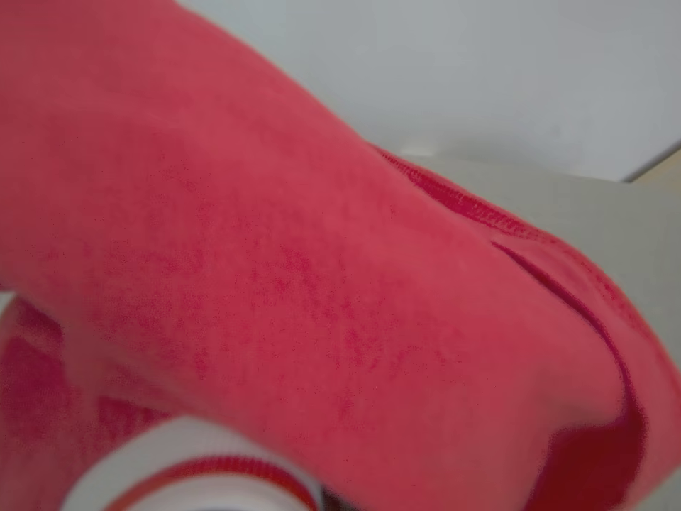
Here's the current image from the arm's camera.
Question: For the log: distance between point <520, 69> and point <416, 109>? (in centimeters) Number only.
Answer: 13.5

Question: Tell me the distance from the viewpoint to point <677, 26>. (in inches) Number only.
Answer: 16.4

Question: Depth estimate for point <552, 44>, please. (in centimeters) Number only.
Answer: 43.2

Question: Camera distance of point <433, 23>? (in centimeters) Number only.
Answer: 39.4

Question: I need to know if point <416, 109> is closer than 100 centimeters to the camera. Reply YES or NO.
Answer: YES

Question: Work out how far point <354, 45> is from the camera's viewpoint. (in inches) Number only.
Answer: 15.7

